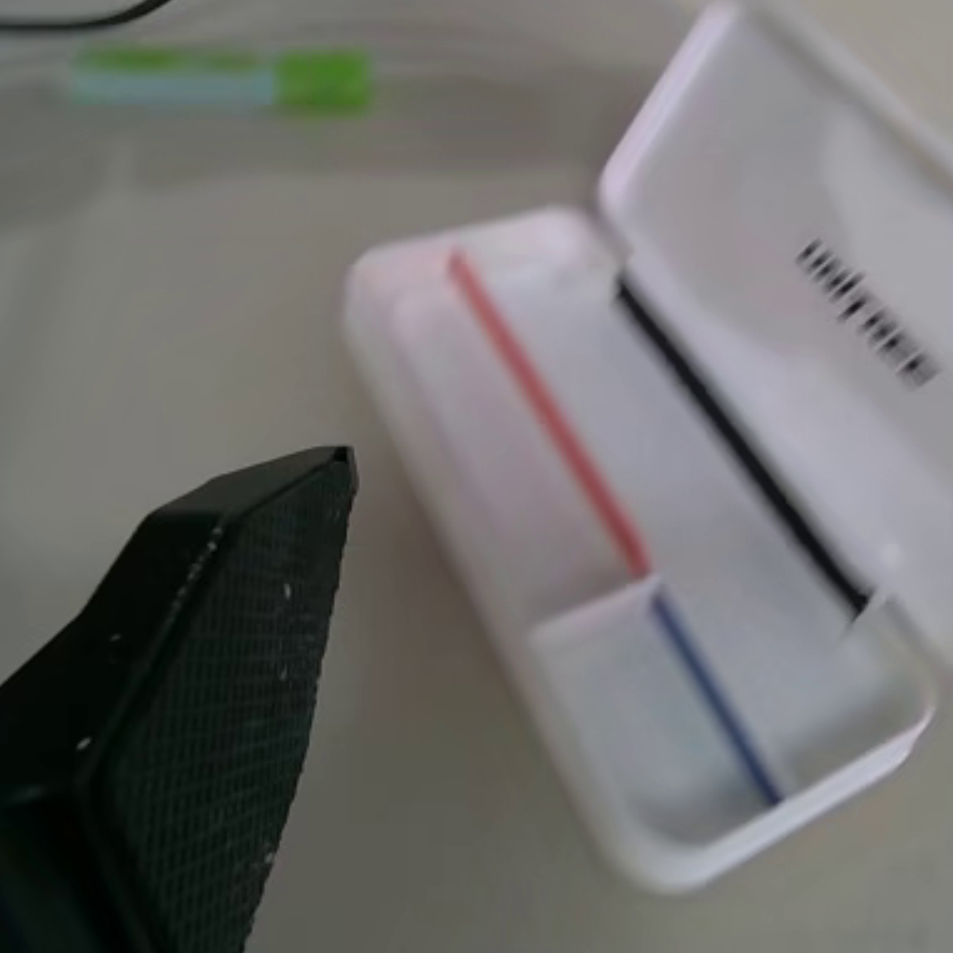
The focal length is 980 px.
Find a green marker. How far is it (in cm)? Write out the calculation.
Location: (303, 83)
Edge pixels: (66, 78), (370, 82)
Span in pixels = √((370 − 66)² + (82 − 78)²) = 304 px
Physical span ≈ 10.1 cm
Distance from the camera = focal length × physical span / span in pixels = 980 × 10.1 / 304 = 32.6 cm
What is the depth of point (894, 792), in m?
0.219
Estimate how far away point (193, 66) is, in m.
0.339
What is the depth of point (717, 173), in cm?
27.7
